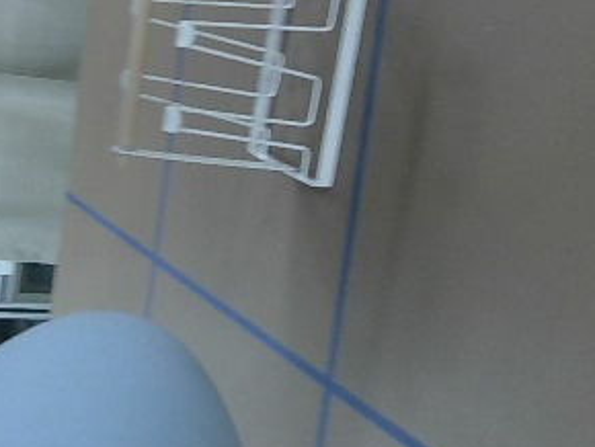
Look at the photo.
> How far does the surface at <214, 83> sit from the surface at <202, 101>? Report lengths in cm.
Looks like 3.5 centimeters.
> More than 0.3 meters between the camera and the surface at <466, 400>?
yes
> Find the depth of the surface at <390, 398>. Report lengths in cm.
75.5 centimeters, roughly.
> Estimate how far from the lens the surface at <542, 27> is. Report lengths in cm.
That's 62.6 centimeters.
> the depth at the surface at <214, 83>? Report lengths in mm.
About 1043 millimeters from the camera.
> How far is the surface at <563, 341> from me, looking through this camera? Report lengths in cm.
That's 60.9 centimeters.
